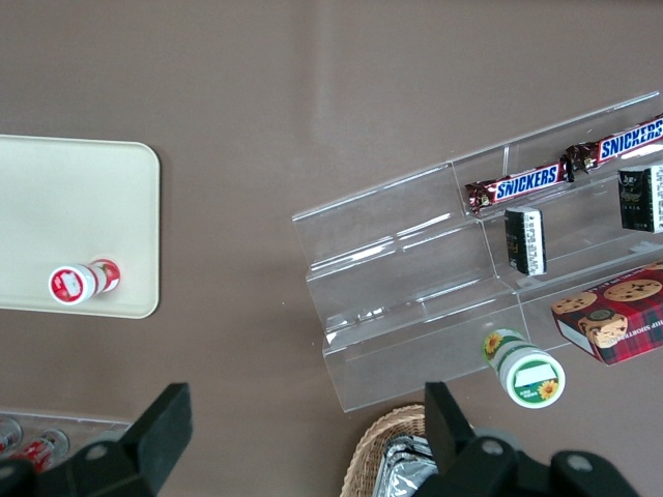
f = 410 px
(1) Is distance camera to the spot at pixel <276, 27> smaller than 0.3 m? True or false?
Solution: false
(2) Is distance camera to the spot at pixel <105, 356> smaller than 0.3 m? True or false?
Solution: false
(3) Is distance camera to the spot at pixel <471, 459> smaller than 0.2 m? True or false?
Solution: true
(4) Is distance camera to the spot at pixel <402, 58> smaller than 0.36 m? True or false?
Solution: false
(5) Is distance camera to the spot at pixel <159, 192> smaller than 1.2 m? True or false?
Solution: true
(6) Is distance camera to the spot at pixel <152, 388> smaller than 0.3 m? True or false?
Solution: false
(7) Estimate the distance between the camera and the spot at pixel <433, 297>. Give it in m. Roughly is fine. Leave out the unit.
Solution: 0.58
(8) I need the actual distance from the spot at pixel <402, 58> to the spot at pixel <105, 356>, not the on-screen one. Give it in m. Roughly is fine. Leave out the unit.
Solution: 0.61
